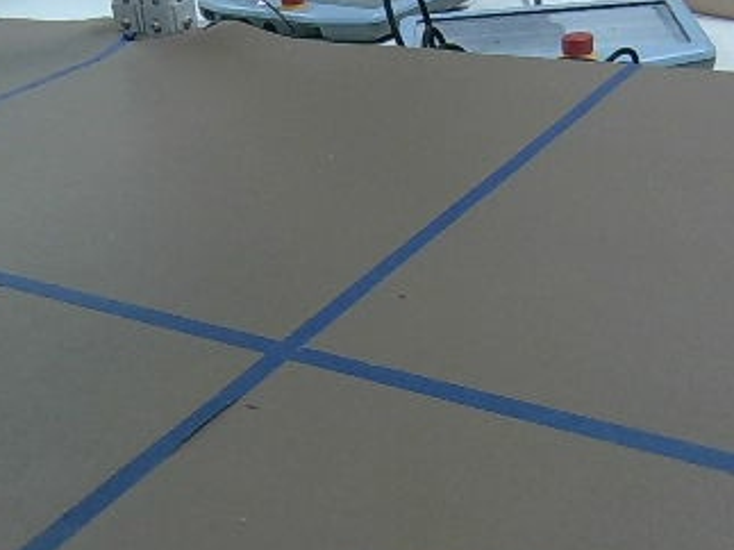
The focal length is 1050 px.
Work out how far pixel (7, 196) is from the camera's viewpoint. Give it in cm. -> 59.4 cm
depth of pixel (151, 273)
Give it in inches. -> 19.2 in
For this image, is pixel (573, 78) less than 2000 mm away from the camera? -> Yes
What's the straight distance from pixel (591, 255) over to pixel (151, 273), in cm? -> 20.1 cm
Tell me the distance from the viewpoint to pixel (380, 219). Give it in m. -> 0.521 m
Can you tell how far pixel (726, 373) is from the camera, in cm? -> 37.5 cm
